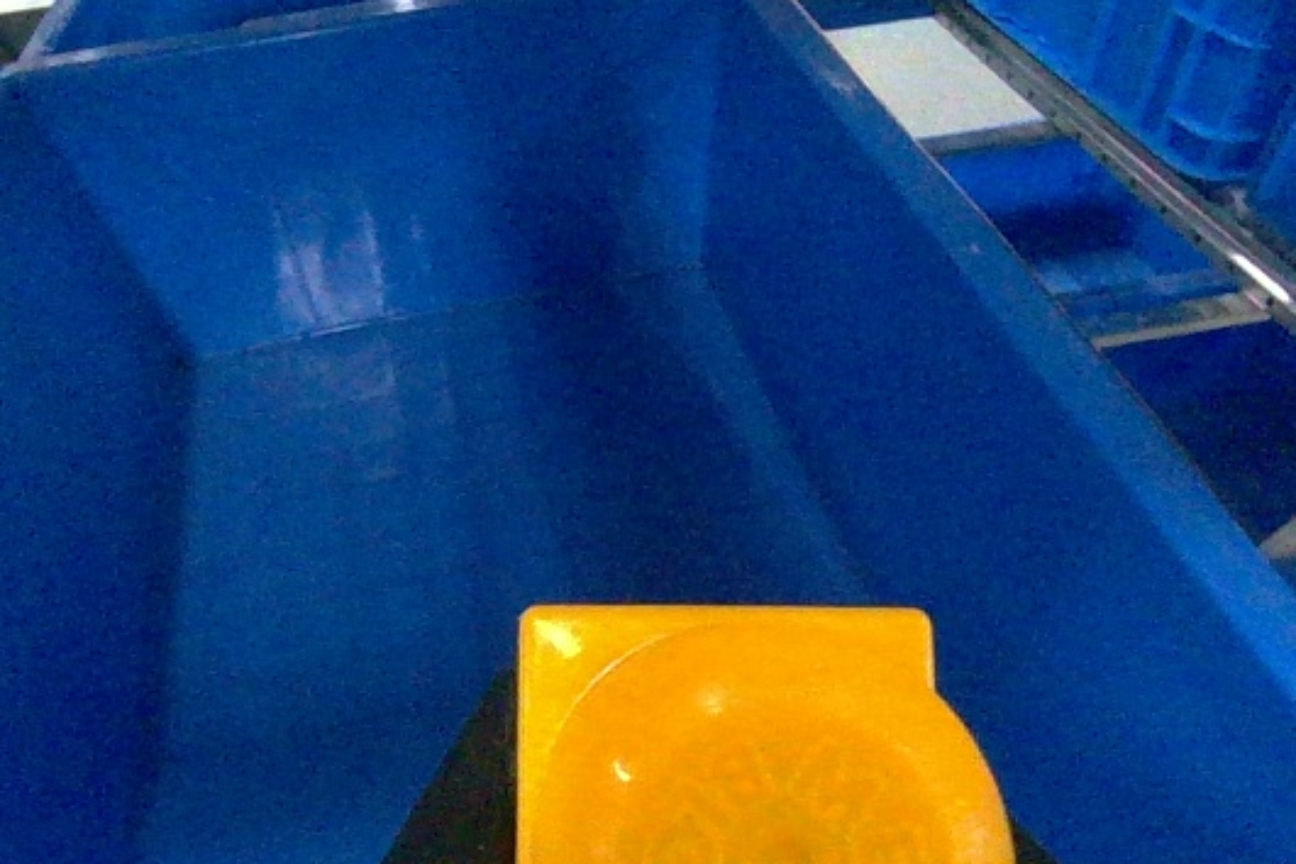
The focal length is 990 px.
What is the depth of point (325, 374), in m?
0.537
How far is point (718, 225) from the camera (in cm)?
52.7
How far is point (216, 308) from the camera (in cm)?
53.5
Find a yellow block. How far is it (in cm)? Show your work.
Location: (770, 860)
Edges: (521, 831), (1006, 831)
Size in pixels = 1006 - 521 = 485 px
Physical size ≈ 3.2 cm
Depth = focal length × physical size / size in pixels = 990 × 3.2 / 485 = 6.5 cm
